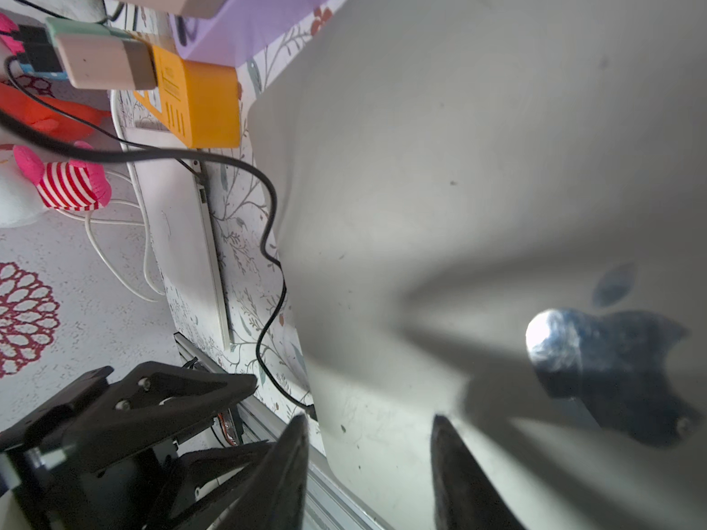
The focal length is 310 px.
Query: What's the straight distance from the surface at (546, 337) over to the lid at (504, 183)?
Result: About 0.038 m.
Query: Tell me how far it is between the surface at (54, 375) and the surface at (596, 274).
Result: About 0.891 m.
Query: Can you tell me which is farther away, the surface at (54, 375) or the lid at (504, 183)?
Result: The surface at (54, 375).
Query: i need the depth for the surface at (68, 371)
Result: About 0.653 m.
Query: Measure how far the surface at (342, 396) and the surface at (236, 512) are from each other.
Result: About 0.105 m.
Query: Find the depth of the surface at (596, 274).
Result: About 0.063 m.
